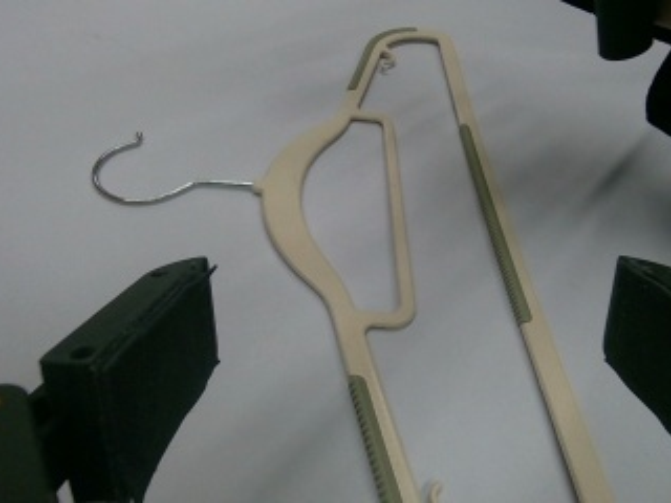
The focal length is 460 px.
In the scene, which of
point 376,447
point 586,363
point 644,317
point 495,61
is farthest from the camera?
point 495,61

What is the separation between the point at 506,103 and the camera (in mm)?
318

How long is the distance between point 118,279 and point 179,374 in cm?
12.5

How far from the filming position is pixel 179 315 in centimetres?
8.1

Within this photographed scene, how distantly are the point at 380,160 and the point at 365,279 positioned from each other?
8.7 centimetres

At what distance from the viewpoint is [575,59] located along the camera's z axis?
15.14 inches

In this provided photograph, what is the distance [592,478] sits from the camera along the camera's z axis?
15.1 cm

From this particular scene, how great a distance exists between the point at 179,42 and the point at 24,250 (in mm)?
195

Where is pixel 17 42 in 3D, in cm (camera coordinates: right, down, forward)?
(-20.1, -13.2, 29.9)

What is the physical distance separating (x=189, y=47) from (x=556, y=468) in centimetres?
32.7

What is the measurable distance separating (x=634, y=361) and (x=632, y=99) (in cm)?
34.9

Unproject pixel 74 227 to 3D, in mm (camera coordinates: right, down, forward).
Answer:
(-114, -11, 206)

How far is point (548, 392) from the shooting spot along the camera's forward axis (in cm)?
17.1

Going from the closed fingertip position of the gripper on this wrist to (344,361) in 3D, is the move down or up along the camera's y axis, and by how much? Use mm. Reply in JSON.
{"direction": "down", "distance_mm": 35}

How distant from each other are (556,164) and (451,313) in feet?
0.476

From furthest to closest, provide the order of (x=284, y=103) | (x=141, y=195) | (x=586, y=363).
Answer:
(x=284, y=103) > (x=141, y=195) > (x=586, y=363)

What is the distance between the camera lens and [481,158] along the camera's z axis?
10.58 inches

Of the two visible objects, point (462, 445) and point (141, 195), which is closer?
point (462, 445)

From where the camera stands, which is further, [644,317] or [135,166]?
[135,166]

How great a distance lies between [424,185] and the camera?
249mm

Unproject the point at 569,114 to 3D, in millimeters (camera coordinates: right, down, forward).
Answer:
(170, -100, 319)

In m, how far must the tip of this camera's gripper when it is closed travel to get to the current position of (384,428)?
0.070

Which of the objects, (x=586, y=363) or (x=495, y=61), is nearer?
(x=586, y=363)

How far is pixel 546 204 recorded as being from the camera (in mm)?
249

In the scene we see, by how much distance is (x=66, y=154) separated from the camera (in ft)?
0.776

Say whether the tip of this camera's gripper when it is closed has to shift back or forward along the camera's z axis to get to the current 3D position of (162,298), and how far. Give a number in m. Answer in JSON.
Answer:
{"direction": "back", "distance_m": 0.034}

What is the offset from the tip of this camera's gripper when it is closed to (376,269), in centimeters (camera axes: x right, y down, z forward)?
(0.2, 0.1, 9.4)
